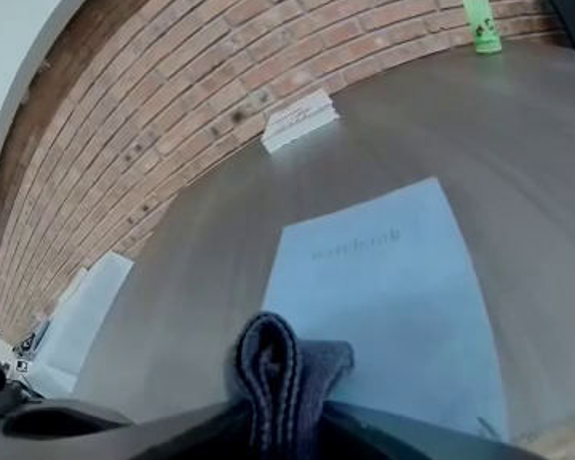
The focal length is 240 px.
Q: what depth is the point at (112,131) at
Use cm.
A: 71.5 cm
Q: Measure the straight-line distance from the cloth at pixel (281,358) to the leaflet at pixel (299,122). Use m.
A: 0.504 m
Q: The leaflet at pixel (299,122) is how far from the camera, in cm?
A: 50.6 cm
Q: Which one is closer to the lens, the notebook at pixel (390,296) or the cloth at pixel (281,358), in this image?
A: the cloth
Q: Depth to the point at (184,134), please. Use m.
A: 0.745 m
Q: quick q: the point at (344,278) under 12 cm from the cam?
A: no
